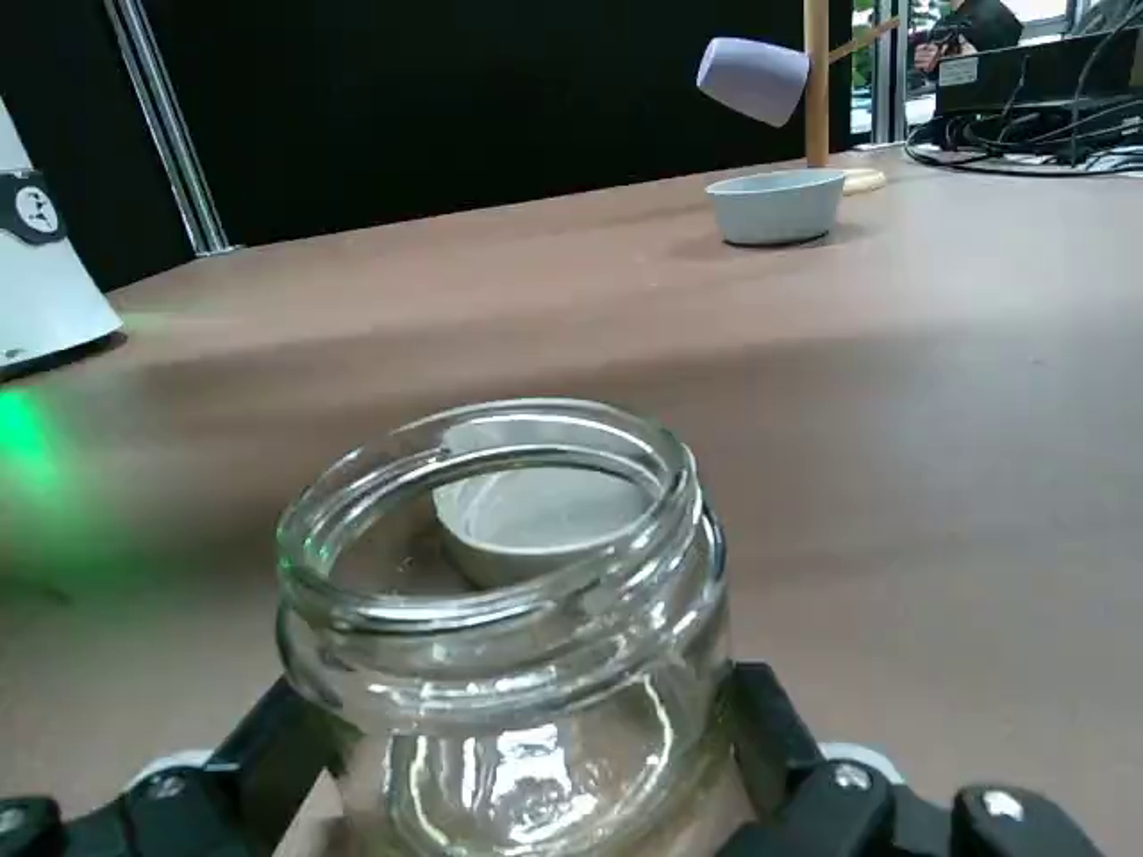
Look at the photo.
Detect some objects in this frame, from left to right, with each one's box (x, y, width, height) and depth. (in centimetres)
white appliance: [0, 98, 121, 273], 57.2 cm
white bowl: [432, 423, 222, 164], 15.2 cm
light purple cup: [697, 37, 112, 90], 74.2 cm
white bowl: [705, 168, 142, 77], 55.8 cm
wooden mug tree: [804, 0, 26, 168], 75.1 cm

